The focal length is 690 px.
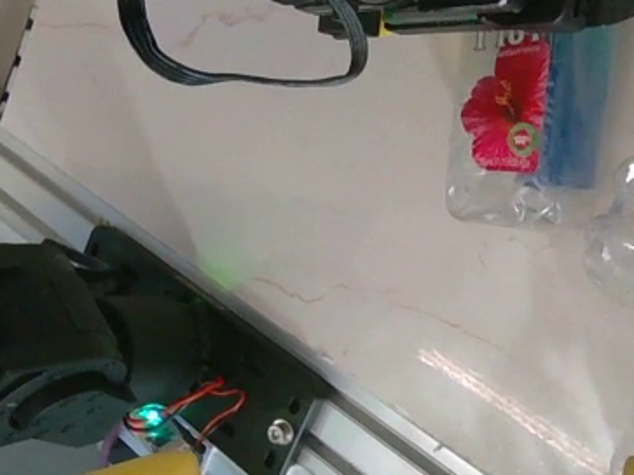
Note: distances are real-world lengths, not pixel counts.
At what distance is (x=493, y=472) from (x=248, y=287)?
0.557ft

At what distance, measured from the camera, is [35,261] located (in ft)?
1.06

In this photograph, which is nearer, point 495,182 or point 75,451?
point 495,182

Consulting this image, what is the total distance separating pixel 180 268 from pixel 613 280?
0.886 feet

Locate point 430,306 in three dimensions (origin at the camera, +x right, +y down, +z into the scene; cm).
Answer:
(5.6, 3.4, 33.4)

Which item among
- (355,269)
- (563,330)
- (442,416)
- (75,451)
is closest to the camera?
(563,330)

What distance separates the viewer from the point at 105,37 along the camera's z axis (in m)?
0.48

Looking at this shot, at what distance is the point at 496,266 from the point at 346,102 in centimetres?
12.1

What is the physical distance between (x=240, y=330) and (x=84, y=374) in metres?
0.10

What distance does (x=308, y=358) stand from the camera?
1.231ft

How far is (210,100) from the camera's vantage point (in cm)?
42.1

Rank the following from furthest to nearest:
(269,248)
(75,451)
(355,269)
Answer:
(75,451)
(269,248)
(355,269)

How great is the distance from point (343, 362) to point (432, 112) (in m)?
0.14

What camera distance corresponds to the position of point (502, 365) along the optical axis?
0.31 metres

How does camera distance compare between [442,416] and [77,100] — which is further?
[77,100]

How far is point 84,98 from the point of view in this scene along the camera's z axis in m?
0.49

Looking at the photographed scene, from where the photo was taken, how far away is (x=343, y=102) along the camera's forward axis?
14.45 inches

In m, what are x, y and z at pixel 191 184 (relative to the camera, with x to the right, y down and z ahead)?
(-0.075, -0.032, 0.429)

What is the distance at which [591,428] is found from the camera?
287mm

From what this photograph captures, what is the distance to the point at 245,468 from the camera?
38.6 cm

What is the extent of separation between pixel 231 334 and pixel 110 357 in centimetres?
9.3

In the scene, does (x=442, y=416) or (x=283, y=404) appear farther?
(x=283, y=404)

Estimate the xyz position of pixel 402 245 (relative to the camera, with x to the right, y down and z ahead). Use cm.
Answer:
(4.3, 0.4, 34.4)
